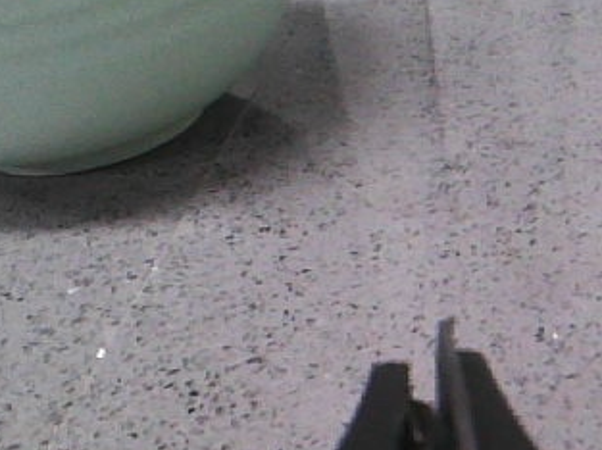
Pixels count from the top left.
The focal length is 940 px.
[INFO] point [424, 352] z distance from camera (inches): 9.0
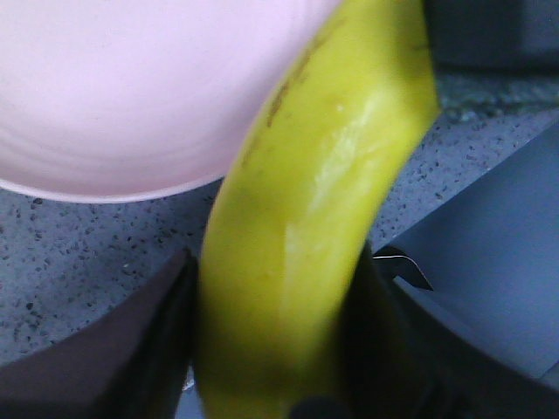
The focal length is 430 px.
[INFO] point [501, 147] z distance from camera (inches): 8.4
